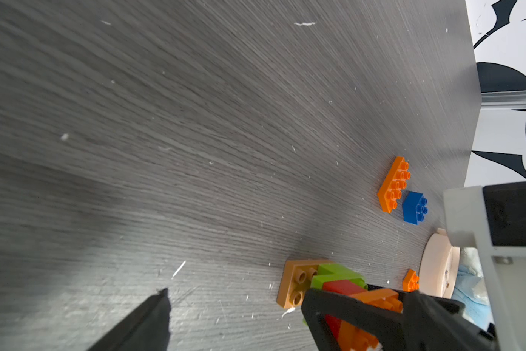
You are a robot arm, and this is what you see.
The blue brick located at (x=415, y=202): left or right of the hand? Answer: The answer is right.
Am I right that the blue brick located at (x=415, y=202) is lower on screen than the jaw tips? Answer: No.
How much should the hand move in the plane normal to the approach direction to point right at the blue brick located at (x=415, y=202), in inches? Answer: You'd move 7.6 in right and 4.7 in down.
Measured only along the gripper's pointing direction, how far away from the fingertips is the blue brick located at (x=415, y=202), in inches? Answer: 9.5 in forward.
